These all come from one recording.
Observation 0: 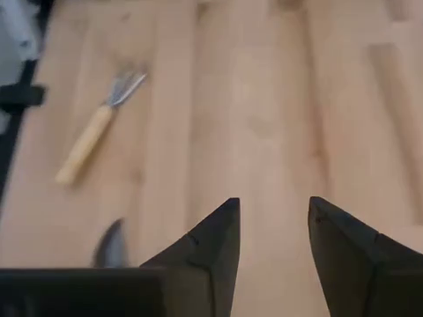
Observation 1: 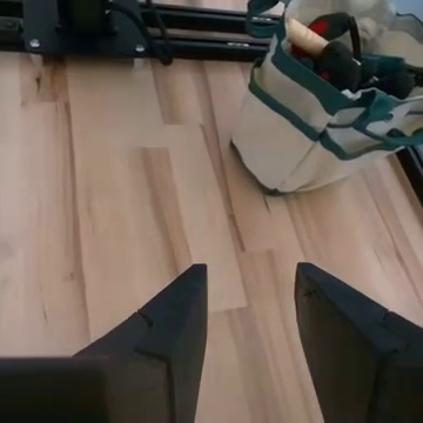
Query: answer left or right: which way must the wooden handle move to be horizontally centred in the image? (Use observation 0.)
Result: Right
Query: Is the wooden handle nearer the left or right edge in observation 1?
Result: Right
